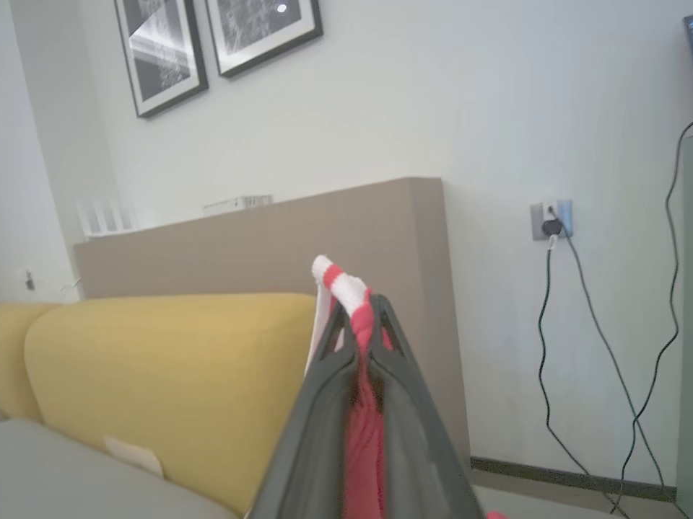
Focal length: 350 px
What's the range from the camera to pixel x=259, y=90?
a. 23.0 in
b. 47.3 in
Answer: b
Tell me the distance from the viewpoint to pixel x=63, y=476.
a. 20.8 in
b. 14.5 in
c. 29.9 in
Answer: c
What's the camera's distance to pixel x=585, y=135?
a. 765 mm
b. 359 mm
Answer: a
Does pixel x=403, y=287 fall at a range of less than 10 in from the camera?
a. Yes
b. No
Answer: b
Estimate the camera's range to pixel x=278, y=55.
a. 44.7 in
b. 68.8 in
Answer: a
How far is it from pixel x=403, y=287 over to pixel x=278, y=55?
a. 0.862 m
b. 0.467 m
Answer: a
